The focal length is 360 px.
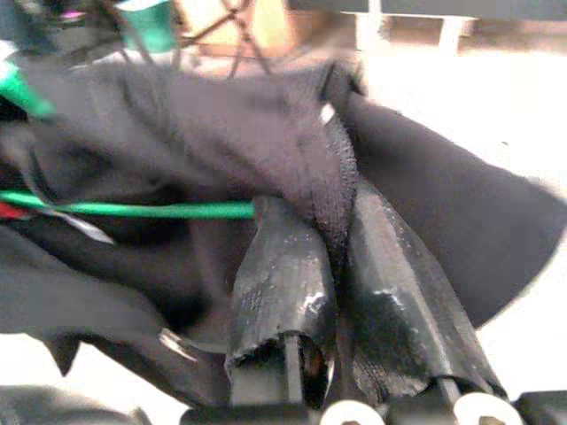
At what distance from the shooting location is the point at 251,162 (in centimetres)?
7.4

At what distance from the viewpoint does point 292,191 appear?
6.7cm

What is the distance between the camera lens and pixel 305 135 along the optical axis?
70 millimetres

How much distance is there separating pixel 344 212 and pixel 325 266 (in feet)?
0.037

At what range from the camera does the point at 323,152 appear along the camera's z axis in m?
0.068

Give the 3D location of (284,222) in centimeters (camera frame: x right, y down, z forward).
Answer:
(0.0, 0.2, 6.3)

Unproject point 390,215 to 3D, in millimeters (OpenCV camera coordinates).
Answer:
(19, 1, 63)

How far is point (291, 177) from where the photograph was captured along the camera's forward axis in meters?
0.068

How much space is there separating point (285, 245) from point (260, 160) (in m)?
0.021

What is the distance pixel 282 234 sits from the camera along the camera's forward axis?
61 mm

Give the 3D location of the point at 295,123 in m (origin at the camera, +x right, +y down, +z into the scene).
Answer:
(0.003, -0.018, 0.073)

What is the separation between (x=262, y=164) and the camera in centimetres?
7.2

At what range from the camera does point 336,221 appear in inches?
2.51

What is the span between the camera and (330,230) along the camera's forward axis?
0.064 m
